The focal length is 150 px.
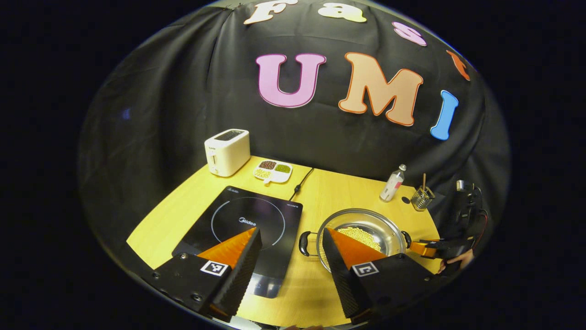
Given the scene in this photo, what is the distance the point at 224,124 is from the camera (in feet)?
2.176

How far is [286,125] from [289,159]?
0.624 feet

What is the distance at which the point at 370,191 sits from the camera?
58.0 centimetres

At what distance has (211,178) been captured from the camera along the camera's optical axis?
53.8cm

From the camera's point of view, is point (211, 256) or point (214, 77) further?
point (214, 77)

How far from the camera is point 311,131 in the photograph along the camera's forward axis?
0.597 meters

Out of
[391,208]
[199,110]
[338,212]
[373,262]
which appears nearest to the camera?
[373,262]

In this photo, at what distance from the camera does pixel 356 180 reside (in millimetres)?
639

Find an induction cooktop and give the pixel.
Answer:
(242, 229)

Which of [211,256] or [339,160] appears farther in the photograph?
[339,160]

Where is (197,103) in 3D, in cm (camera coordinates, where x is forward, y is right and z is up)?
(55.8, -49.3, 37.7)

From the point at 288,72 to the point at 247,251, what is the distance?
25.02 inches

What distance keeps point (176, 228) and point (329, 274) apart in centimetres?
44.8

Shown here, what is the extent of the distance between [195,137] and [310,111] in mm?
593

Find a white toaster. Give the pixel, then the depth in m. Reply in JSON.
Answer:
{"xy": [226, 151], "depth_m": 0.500}

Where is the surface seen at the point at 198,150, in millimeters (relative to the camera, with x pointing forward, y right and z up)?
(674, -519, 110)

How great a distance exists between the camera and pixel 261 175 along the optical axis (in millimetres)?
589

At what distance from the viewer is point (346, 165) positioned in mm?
649

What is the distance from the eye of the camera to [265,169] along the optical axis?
62.7 centimetres
